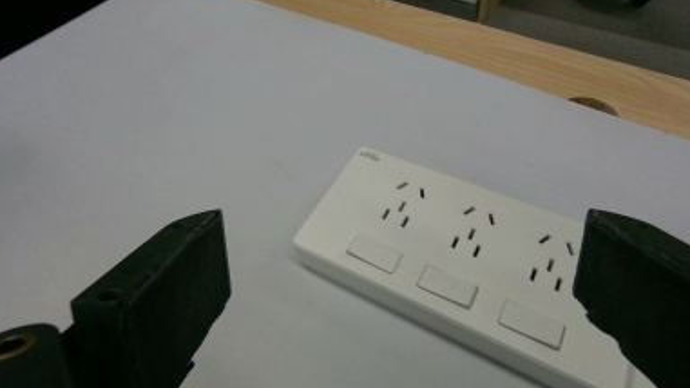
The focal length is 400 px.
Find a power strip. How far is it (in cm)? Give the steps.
Pixel: (455, 261)
Edge pixels: (476, 349), (544, 211)
Apparent size = √((544 - 476)² + (349 - 211)²) = 154 px
Physical size ≈ 8.8 cm
Depth = focal length · physical size / apparent size = 400 · 8.8 / 154 = 22.9 cm
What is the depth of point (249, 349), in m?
0.222
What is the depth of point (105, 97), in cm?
37.3
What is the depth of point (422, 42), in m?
0.411
